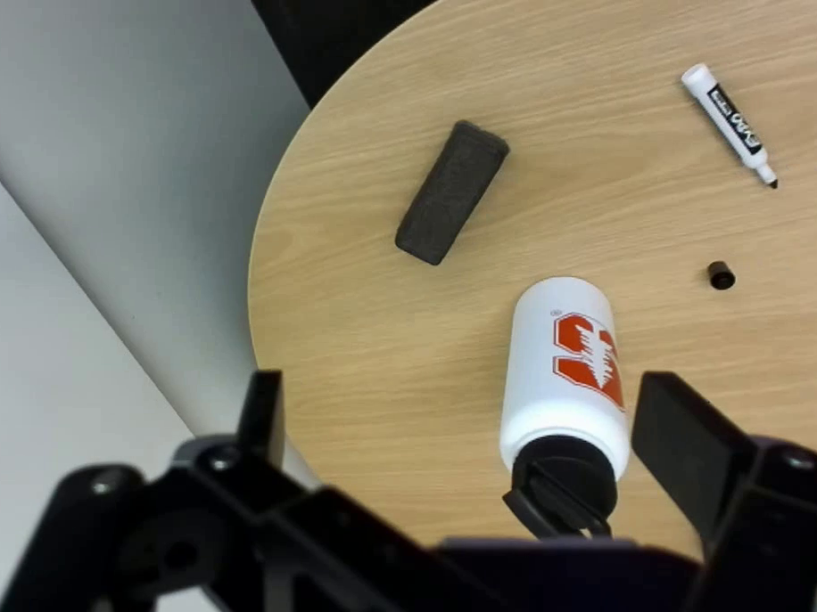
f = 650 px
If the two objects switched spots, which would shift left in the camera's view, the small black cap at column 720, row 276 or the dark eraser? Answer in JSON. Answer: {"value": "the small black cap"}
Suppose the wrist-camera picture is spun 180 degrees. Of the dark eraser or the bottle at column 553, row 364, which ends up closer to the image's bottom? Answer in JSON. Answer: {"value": "the dark eraser"}
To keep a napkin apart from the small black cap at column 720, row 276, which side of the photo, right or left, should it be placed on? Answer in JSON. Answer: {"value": "left"}
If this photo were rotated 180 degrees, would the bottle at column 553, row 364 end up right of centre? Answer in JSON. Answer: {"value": "no"}
